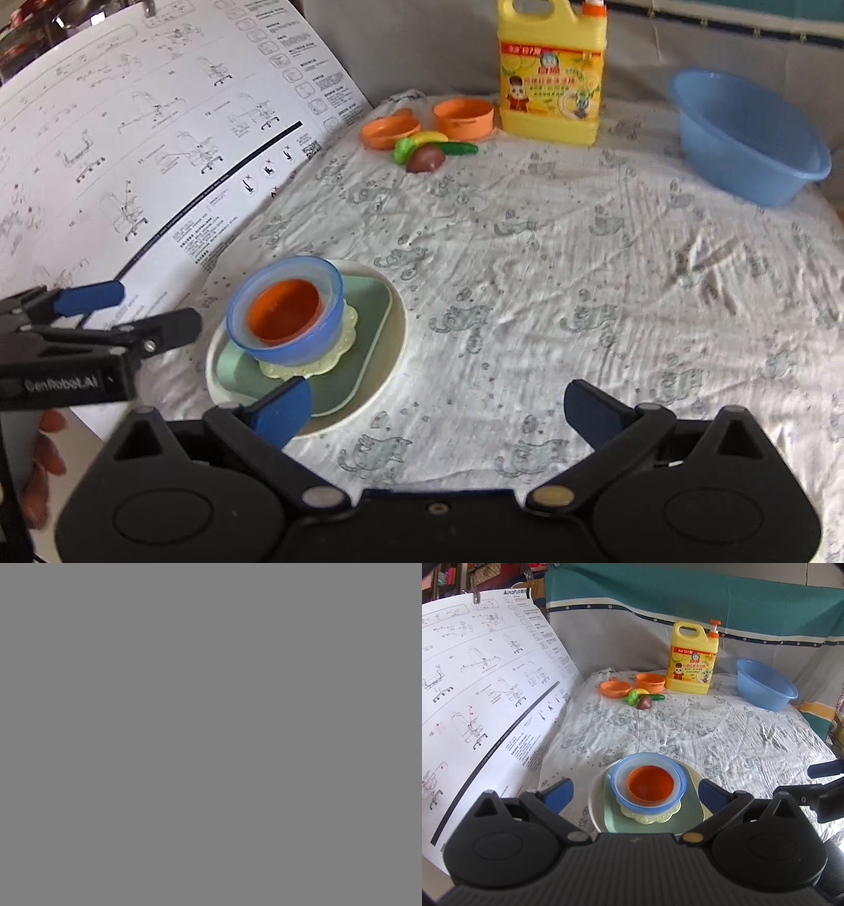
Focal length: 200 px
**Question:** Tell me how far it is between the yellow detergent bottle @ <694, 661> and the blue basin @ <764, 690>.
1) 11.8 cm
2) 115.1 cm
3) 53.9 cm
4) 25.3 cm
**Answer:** 4)

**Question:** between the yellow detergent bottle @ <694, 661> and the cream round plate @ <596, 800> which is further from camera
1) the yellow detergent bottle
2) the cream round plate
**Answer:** 1)

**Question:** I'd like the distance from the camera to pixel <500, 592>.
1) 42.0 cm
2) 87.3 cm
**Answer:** 1)

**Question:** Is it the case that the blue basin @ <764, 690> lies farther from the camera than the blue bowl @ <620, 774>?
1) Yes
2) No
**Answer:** 1)

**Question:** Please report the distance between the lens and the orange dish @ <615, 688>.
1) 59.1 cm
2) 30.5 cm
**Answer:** 1)

